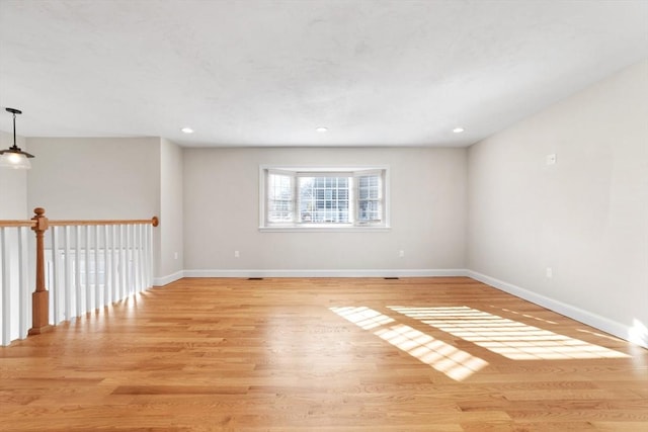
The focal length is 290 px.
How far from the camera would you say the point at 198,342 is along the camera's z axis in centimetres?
245

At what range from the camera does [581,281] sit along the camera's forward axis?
3.00 meters

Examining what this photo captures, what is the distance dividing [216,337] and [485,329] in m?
2.46

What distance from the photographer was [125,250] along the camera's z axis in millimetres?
4160

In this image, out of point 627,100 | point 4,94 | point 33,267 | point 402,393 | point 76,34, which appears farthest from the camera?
point 33,267

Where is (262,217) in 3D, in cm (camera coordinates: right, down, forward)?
(-112, 2, 535)

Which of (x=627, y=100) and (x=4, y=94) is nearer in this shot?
(x=627, y=100)

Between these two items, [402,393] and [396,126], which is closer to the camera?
[402,393]

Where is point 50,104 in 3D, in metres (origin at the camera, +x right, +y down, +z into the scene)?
(-3.10, -1.26, 3.32)

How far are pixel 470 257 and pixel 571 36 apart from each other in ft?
12.5

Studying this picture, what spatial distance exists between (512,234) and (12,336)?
19.9 ft

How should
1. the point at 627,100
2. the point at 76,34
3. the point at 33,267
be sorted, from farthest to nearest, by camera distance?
the point at 33,267 > the point at 627,100 > the point at 76,34

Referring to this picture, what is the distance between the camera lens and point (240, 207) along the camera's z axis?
5328 millimetres

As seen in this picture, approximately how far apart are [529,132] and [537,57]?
173 cm

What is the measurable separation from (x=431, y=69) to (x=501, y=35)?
57 centimetres

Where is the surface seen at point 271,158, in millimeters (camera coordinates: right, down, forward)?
(-951, -1052, 5344)

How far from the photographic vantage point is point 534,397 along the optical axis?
1692 millimetres

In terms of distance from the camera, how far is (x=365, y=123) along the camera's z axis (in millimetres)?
3994

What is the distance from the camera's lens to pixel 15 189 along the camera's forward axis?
456cm

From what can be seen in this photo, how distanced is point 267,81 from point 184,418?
263 cm

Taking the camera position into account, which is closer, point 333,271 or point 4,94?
point 4,94

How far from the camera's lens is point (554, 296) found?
10.9 feet

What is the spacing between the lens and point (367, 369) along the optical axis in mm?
1989
